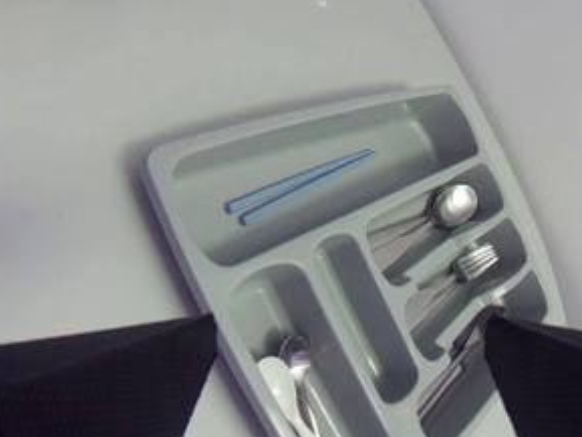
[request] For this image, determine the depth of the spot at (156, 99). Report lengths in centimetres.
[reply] 30.7 cm.
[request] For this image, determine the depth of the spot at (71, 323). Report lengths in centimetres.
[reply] 22.8 cm.
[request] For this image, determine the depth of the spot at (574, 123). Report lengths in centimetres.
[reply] 56.4 cm.
